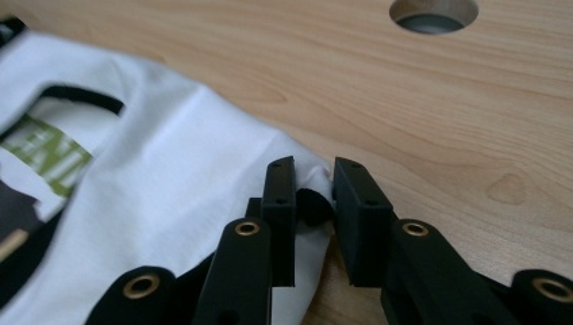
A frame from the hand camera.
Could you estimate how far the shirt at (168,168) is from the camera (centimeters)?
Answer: 13.7
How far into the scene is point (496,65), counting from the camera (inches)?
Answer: 5.7
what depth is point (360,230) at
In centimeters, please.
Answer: 7.3
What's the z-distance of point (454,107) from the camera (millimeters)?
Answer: 136
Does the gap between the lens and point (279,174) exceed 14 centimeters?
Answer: Nope
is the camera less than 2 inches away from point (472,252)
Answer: Nope
